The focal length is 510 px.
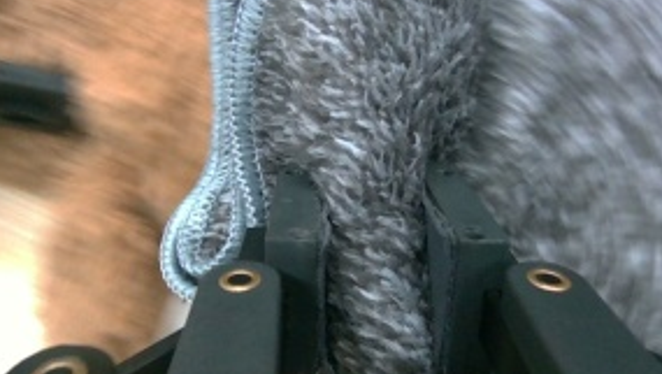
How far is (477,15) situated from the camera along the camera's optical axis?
98 millimetres

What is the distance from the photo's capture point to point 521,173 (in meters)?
0.112

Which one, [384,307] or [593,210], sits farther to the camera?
[593,210]

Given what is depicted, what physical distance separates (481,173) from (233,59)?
0.059 m

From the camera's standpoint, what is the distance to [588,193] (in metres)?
0.113

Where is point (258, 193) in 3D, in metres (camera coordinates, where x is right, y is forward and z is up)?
(-0.014, 0.099, -0.001)

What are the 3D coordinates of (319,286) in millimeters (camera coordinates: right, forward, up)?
(-2, 77, -15)

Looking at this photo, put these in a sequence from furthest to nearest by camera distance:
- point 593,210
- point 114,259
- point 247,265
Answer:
point 114,259
point 593,210
point 247,265

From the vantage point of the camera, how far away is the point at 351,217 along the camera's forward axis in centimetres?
8.7

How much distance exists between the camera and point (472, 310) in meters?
0.079

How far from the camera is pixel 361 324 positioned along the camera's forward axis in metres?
0.085

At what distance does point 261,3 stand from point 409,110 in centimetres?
3.3

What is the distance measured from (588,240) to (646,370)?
0.201 ft

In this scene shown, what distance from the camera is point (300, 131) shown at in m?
0.091

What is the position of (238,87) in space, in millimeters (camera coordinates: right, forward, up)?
(-17, 94, 19)

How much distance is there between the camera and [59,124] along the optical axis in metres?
0.173

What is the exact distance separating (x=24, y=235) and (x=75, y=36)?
0.356 feet

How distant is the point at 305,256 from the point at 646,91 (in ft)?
0.301

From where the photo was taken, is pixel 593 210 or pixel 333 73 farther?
pixel 593 210

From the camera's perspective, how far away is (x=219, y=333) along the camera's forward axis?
0.200ft

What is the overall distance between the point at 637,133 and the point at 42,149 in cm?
18.9

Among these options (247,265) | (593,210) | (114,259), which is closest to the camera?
(247,265)

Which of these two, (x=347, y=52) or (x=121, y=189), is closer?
(x=347, y=52)
